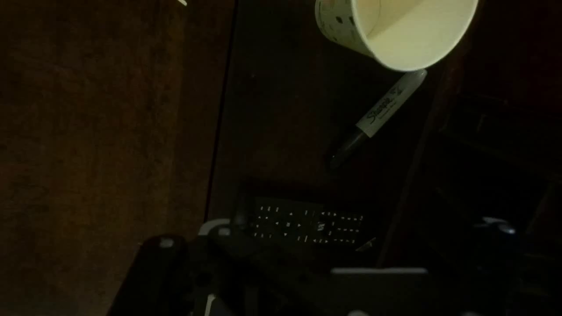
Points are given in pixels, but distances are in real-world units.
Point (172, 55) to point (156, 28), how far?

2.5 centimeters

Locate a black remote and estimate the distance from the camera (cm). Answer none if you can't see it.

(307, 224), 34.7 centimeters

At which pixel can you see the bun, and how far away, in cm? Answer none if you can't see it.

none

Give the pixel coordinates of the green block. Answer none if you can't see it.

none

